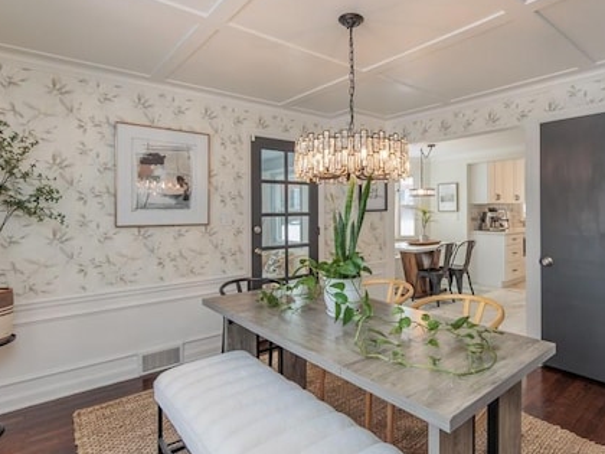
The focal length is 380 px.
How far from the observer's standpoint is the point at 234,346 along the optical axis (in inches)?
100

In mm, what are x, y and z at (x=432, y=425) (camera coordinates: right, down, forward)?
(401, 601, 1111)

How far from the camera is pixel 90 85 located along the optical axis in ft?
10.1

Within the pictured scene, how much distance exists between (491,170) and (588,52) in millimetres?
4502

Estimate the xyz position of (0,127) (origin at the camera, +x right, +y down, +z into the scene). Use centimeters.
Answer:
(-192, -65, 278)

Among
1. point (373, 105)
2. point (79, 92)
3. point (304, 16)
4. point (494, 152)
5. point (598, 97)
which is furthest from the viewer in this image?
point (494, 152)

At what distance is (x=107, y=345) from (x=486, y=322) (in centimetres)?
376

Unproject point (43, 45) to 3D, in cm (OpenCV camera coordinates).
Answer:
(-157, -114, 262)

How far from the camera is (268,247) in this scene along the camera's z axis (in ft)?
12.7

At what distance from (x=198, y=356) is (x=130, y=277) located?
904 mm

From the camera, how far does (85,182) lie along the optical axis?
3091mm

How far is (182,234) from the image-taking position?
3.47 m

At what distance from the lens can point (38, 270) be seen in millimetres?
2960

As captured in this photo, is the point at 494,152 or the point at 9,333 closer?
the point at 9,333

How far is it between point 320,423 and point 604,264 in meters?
2.50

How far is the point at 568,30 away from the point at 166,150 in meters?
3.03

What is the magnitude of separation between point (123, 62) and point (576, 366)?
13.5 feet

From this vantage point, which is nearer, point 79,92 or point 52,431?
point 52,431

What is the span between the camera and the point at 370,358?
1.47 m

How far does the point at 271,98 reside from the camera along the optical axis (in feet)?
11.9

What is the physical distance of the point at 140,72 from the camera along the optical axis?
10.1ft

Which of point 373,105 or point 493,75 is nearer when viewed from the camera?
point 493,75

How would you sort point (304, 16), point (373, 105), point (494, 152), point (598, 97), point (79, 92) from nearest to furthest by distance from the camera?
point (304, 16)
point (598, 97)
point (79, 92)
point (373, 105)
point (494, 152)
